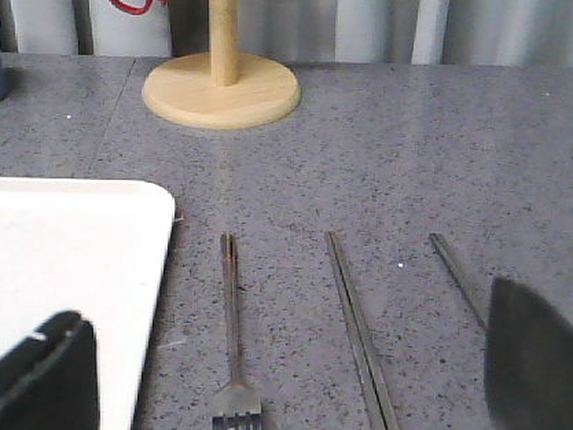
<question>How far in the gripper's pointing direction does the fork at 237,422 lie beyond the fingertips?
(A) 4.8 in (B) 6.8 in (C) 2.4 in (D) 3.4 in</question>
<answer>B</answer>
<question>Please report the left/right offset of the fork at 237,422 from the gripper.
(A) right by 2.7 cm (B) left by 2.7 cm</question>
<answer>B</answer>
